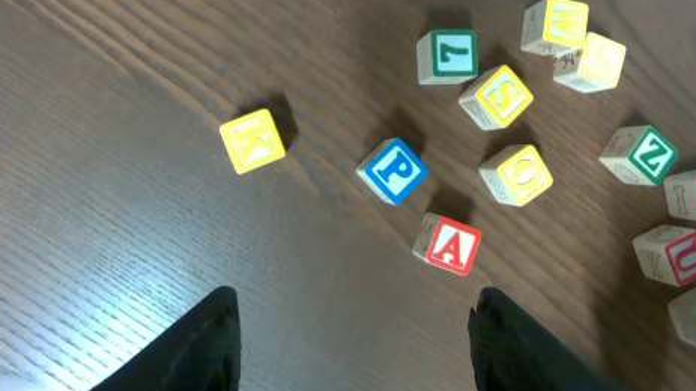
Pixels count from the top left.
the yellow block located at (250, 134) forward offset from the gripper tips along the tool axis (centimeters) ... 18.4
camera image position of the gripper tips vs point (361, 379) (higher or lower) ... higher
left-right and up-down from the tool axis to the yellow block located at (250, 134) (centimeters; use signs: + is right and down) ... (-5.8, 4.7)
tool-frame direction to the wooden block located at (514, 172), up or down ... down
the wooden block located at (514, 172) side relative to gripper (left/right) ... right
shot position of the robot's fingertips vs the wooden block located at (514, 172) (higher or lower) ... lower
